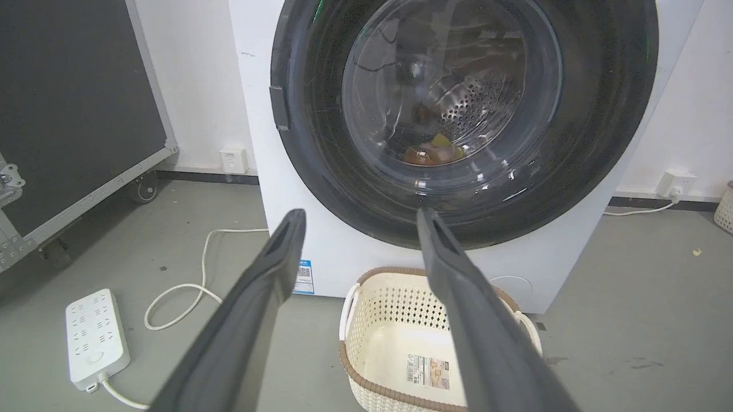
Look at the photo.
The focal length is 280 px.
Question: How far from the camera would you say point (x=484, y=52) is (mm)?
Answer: 387 millimetres.

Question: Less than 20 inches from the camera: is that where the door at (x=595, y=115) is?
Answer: Yes.

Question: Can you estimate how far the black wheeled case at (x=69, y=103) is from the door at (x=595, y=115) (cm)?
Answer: 113.3 centimetres.

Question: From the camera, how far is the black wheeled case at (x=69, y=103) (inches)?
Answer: 26.9 inches.

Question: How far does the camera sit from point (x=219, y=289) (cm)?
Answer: 70.4 centimetres.

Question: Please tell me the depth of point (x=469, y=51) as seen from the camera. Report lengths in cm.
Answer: 38.9 centimetres.

